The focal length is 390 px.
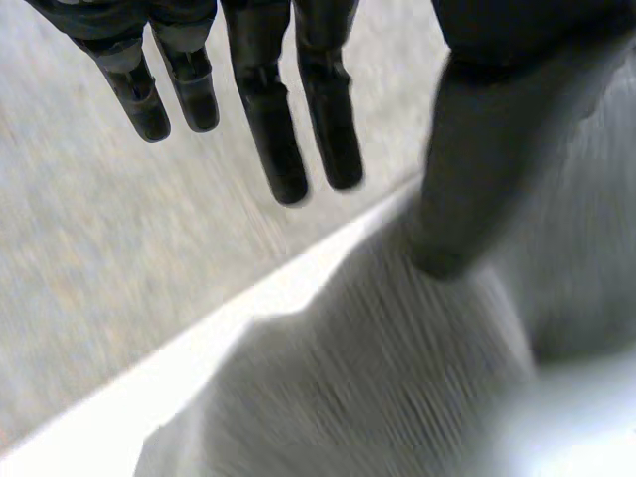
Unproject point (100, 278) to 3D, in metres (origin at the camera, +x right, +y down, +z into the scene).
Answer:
(-0.333, 0.056, 0.592)

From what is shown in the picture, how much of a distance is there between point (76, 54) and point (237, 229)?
13.79 inches

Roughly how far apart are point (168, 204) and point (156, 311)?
0.572ft

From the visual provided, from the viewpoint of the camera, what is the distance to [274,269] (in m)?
0.706

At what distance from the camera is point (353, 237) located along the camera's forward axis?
681 mm

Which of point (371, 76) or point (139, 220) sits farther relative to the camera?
point (371, 76)

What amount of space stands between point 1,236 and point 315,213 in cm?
48.1

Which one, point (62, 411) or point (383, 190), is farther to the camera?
point (383, 190)

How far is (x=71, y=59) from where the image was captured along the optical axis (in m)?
0.566

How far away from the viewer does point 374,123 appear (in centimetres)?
78.3

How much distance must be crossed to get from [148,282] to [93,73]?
32.7cm

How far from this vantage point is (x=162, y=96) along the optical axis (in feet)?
2.031

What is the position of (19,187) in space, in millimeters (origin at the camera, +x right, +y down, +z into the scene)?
(-423, -77, 546)

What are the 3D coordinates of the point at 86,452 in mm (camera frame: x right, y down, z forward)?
(-236, 214, 392)

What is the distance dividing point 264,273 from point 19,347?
1.228 ft

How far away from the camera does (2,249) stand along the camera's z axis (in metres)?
0.541

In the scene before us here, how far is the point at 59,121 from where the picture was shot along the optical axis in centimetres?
56.3

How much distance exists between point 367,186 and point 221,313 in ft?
1.218

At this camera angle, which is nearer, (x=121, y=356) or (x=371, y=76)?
(x=121, y=356)

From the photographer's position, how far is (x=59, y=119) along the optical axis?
563 millimetres

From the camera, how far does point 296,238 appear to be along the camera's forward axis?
72.2cm
